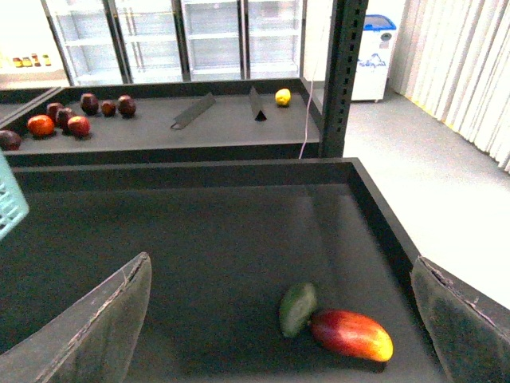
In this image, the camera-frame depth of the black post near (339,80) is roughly 78 centimeters.
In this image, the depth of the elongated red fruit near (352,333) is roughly 46 centimeters.
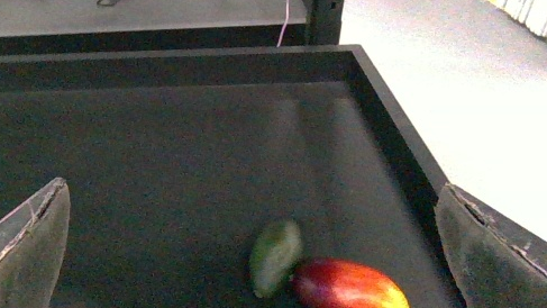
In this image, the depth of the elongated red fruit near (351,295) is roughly 46 centimeters.
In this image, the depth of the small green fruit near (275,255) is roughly 51 centimeters.
